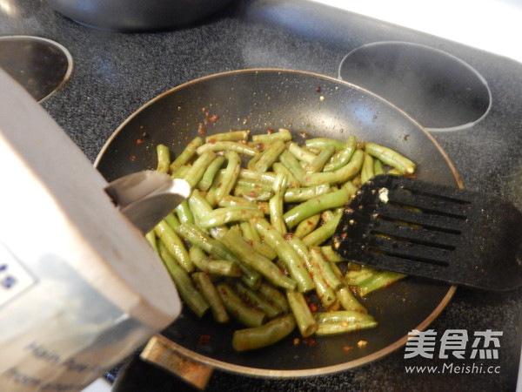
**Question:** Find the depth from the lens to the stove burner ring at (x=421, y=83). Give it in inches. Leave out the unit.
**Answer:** 22.0

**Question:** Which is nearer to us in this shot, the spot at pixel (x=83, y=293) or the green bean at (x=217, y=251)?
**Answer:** spot at pixel (x=83, y=293)

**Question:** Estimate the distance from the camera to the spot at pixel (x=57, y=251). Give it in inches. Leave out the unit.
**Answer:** 8.5

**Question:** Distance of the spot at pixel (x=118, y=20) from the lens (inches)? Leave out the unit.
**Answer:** 22.6

